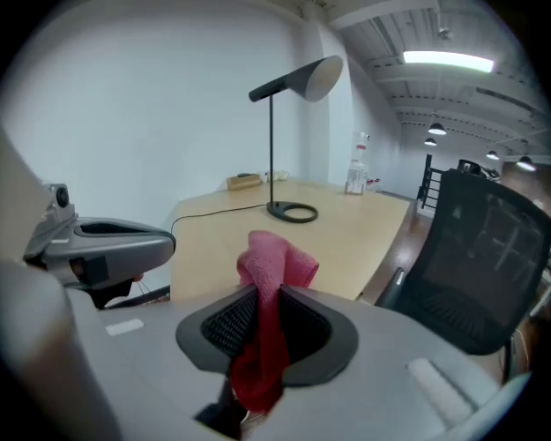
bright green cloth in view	No
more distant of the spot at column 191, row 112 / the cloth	The spot at column 191, row 112
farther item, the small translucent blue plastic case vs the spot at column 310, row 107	Not in view
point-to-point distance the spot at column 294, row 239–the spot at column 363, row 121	109.4 in
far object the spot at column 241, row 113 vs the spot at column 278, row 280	The spot at column 241, row 113
